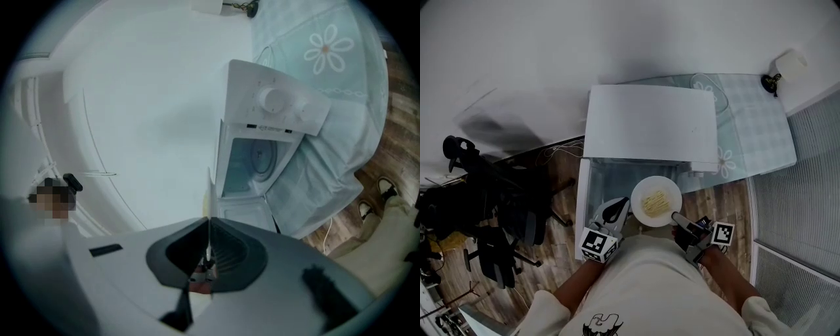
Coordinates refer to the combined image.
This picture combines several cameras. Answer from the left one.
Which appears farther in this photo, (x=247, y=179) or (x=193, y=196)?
(x=193, y=196)

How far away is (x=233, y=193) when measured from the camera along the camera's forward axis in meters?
0.425

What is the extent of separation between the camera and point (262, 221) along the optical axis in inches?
13.88

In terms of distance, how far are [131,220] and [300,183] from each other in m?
2.182

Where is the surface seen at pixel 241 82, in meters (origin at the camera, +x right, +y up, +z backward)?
(0.044, 0.118, -0.110)

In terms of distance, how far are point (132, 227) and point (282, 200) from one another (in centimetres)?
244.8

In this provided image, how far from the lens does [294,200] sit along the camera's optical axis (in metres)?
0.251

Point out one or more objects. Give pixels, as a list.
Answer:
- plate (210, 187)

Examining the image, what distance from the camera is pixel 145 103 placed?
21.30 inches

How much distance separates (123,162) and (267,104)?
1.101 m

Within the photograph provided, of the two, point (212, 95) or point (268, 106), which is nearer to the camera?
point (268, 106)

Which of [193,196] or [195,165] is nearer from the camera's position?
[195,165]

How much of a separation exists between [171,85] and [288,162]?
2.453ft

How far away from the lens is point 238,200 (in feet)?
1.330

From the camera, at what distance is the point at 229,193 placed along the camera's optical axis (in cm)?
42.7

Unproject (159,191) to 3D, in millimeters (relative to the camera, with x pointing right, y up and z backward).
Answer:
(-519, -249, -924)

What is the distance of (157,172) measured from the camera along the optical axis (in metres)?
0.811

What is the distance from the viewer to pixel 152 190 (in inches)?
36.20
